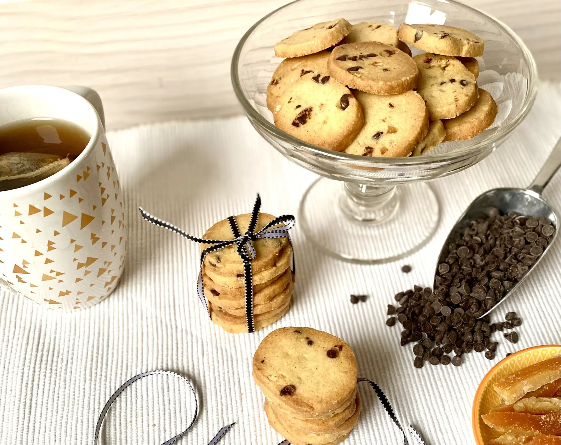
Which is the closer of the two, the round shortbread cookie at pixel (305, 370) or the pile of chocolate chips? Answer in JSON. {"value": "round shortbread cookie"}
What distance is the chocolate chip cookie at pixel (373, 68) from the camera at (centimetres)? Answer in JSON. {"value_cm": 45}
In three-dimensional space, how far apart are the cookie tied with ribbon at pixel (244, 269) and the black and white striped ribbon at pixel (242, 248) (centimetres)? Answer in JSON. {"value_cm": 1}
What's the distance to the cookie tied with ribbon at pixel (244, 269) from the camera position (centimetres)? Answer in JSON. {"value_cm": 45}
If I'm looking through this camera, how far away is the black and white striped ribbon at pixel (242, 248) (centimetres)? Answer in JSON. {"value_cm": 45}
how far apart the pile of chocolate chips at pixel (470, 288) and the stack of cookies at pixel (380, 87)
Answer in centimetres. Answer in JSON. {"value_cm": 13}
